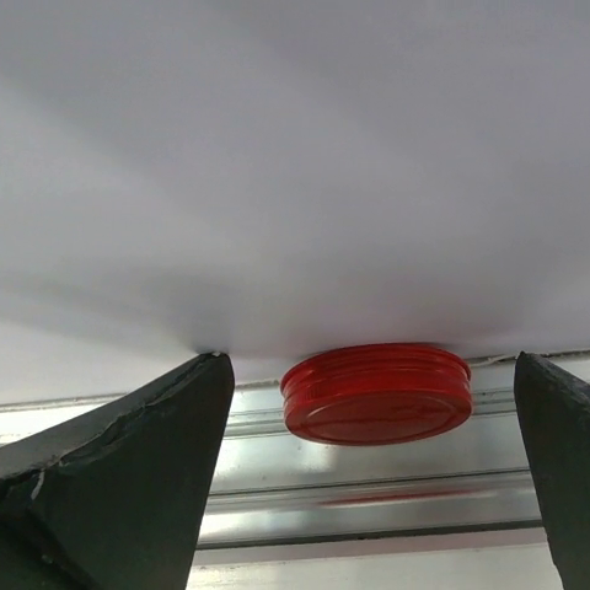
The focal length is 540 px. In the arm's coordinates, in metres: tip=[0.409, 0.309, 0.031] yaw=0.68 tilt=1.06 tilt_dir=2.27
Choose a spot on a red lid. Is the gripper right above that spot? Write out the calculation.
Red lid: at (376, 393)
Spot straight below the gripper: (369, 367)
Error right in the picture ≈ 0.002 m
Error up in the picture ≈ -0.008 m
Picture right, in the arm's axes = (cos(yaw), sin(yaw)) = (cos(0.68), sin(0.68)) = (0.778, 0.629)
Picture up, in the arm's axes = (-sin(yaw), cos(yaw)) = (-0.629, 0.778)
Move = error right · picture right + error up · picture up = 0.002 · (0.778, 0.629) + (-0.008) · (-0.629, 0.778) = (0.007, -0.005) m
New position = tip + move = (0.409, 0.309) + (0.007, -0.005) = (0.416, 0.304) m
Distance to move = √(0.007² + (-0.005)²) = 0.009 m
Lined up (within 0.02 m)? 0.009 < 0.02, so yes
